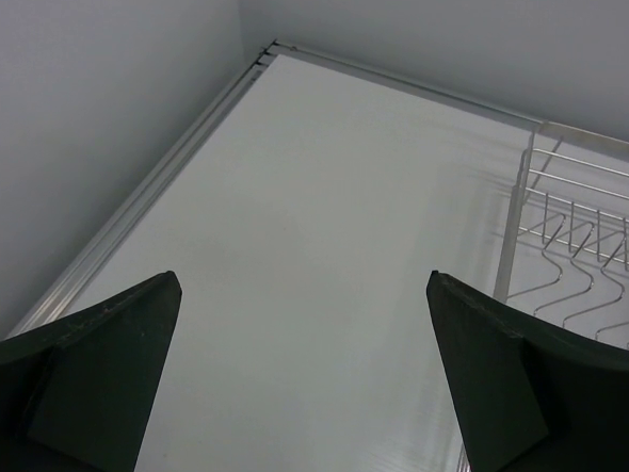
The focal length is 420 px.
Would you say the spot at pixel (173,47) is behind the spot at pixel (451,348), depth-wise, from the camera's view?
yes
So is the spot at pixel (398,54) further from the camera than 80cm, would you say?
no
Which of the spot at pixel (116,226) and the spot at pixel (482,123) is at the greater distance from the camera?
spot at pixel (482,123)
